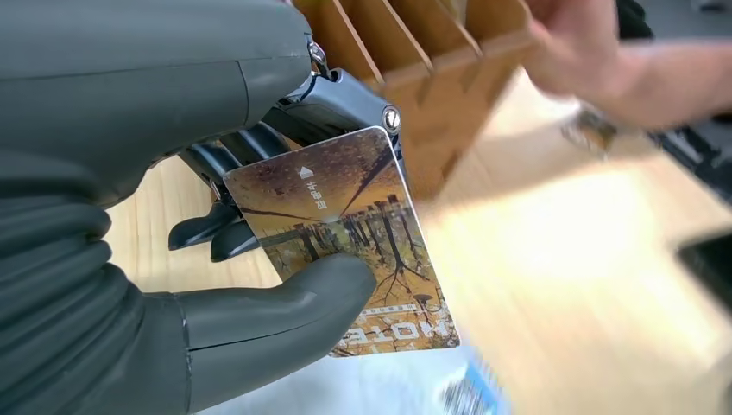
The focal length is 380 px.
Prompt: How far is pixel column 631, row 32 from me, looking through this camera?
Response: 145.1 centimeters

